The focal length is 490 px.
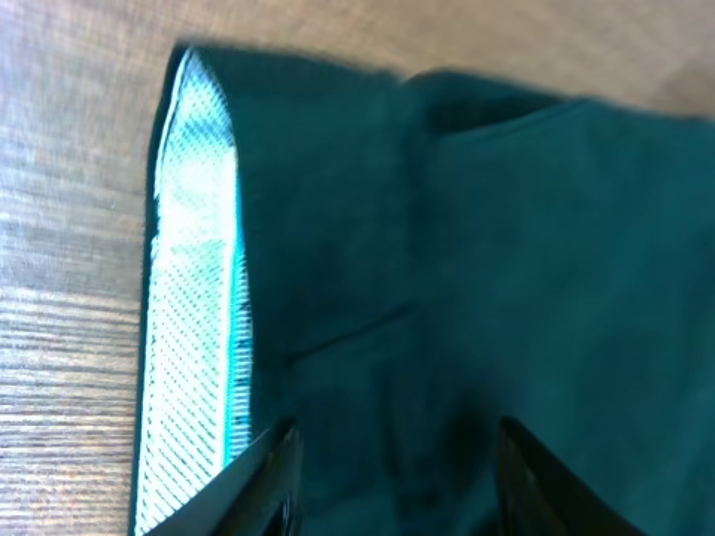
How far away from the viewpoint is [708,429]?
0.676 feet

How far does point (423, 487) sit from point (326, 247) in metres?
0.082

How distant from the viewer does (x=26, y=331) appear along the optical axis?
0.114 meters

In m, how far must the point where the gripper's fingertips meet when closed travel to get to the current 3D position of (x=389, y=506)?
0.067

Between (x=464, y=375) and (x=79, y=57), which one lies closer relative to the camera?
(x=79, y=57)

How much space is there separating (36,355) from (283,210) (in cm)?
6.7

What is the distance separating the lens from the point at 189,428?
12.6cm

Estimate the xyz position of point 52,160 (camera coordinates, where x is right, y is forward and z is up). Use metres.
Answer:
(-0.069, 0.117, 0.025)

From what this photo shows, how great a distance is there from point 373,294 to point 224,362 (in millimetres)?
48

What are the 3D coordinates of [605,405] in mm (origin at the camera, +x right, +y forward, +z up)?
(99, 184, -55)

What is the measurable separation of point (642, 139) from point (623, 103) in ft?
0.066

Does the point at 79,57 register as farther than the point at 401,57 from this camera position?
No

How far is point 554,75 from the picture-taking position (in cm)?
18.6

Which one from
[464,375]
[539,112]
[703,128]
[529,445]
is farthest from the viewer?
[703,128]

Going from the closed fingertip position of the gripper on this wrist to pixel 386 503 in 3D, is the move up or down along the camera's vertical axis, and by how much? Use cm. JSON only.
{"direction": "down", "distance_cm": 3.9}

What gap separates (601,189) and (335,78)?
12.4 cm

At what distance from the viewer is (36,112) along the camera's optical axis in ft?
0.380

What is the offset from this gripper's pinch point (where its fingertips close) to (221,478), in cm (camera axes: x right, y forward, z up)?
(-2.7, -2.5, 0.4)

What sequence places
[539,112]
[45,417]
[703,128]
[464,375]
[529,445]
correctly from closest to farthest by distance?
[529,445] → [45,417] → [464,375] → [539,112] → [703,128]

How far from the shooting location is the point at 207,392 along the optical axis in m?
0.130

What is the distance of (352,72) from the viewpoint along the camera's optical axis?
149mm

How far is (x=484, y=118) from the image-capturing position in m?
0.173

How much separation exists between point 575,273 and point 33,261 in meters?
0.176

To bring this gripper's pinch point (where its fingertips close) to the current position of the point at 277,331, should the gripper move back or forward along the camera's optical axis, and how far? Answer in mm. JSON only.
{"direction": "forward", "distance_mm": 46}

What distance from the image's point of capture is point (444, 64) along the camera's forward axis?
164 millimetres

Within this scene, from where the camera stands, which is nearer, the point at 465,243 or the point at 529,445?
the point at 529,445

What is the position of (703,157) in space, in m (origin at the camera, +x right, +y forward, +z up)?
(0.176, 0.228, 0.057)
